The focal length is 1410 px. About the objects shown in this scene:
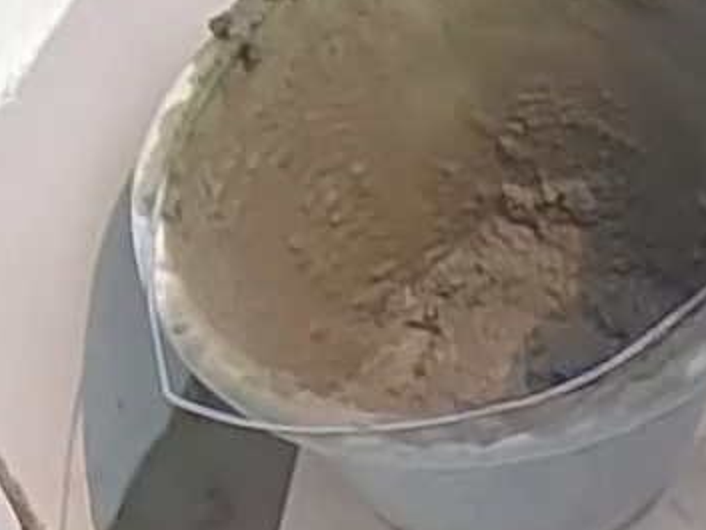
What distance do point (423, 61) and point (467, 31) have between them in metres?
0.022

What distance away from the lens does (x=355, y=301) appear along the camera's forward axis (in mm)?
634

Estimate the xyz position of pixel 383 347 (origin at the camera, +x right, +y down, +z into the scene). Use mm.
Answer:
(14, 37, 646)

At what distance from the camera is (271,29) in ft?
1.795

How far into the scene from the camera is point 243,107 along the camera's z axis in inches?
21.66

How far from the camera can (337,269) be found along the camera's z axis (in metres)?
0.617

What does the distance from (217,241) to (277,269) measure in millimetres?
47

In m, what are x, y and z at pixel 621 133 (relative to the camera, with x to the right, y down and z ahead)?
(0.116, -0.058, 0.610)

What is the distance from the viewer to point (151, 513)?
1.994 ft

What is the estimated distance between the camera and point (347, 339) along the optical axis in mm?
631

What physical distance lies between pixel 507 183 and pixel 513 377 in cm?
8.9

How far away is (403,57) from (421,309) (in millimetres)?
120

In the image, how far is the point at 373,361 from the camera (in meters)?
0.643

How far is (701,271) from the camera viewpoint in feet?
1.934

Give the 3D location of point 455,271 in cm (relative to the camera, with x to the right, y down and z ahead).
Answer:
(4.7, 0.3, 65.5)

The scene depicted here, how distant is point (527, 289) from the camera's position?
65.0cm
